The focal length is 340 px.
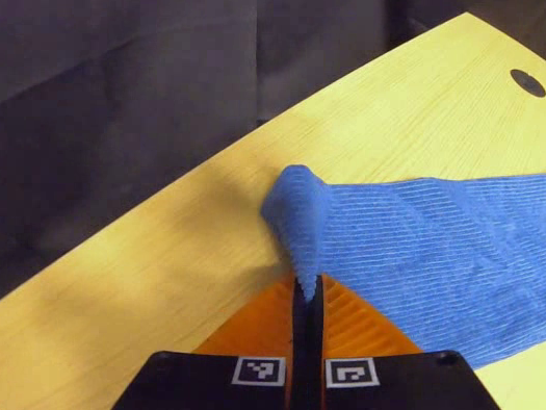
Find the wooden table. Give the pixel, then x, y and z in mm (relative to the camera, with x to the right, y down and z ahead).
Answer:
[140,273], at (-75, 45, 176)

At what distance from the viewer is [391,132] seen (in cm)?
24.0

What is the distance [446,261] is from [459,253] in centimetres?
1.2

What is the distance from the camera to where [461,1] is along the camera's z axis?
1.228ft

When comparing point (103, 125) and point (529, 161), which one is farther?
point (103, 125)

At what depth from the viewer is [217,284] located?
0.175 m

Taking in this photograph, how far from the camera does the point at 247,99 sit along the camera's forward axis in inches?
24.51

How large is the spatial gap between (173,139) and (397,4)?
521 mm

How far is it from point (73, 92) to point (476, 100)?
564 millimetres

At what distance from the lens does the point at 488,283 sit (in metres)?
0.166

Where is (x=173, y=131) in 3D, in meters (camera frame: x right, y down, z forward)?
(-0.196, -0.157, 0.611)

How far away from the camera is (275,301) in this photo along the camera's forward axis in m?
0.128

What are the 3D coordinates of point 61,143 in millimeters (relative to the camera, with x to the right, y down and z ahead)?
(-381, -111, 499)

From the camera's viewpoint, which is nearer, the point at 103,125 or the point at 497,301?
the point at 497,301

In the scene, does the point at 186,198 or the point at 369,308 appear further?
the point at 186,198

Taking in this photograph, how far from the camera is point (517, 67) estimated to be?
32.3 centimetres

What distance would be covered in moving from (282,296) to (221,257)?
0.203 feet

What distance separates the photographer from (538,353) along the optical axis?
0.474ft
